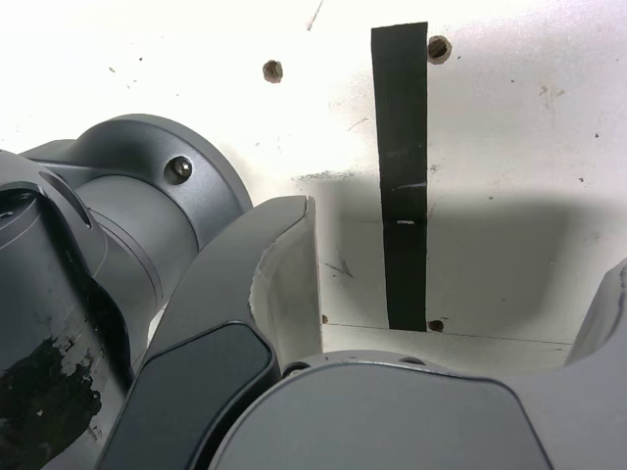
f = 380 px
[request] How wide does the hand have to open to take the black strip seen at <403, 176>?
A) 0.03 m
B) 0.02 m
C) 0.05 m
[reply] B
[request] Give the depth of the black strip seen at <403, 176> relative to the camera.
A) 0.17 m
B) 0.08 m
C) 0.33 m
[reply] A
